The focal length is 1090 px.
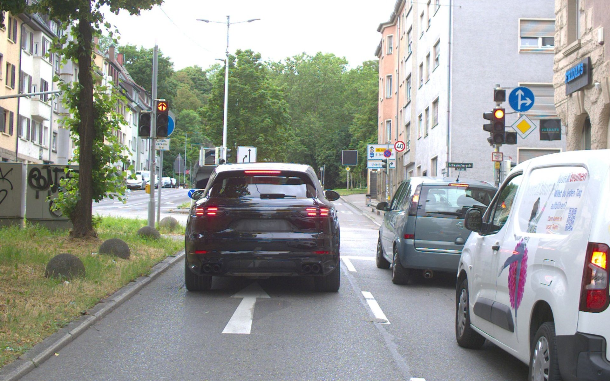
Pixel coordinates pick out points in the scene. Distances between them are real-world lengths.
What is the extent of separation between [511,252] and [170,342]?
3.35 m

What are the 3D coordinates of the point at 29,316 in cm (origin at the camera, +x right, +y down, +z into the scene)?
(-253, 119, 1005)

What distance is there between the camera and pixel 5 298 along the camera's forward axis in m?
10.8

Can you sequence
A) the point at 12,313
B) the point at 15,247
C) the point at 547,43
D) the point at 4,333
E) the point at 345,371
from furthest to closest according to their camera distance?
the point at 547,43
the point at 15,247
the point at 12,313
the point at 4,333
the point at 345,371

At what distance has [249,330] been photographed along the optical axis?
10684 millimetres

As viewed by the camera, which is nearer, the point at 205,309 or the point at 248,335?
the point at 248,335

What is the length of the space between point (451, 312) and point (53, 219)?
435 inches

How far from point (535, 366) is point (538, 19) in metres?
39.5

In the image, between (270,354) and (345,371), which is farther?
(270,354)

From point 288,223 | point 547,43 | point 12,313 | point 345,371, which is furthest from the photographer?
point 547,43

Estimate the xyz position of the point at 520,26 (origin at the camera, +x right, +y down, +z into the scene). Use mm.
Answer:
(9062, -6628, 45359)

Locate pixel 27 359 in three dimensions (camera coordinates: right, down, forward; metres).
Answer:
(-2.12, 1.32, 8.38)

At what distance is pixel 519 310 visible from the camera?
8001 mm

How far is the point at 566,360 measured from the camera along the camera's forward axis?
6.72 m

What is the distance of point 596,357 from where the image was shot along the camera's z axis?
6.27m

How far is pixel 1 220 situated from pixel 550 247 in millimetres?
15946

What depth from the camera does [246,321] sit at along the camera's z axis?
448 inches

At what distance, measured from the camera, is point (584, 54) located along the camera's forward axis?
2510 centimetres

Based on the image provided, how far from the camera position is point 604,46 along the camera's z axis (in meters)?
23.5

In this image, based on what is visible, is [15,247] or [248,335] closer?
[248,335]

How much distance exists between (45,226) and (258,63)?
53276 millimetres

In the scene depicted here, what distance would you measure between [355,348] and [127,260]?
7519 millimetres

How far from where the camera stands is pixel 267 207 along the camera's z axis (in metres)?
13.2
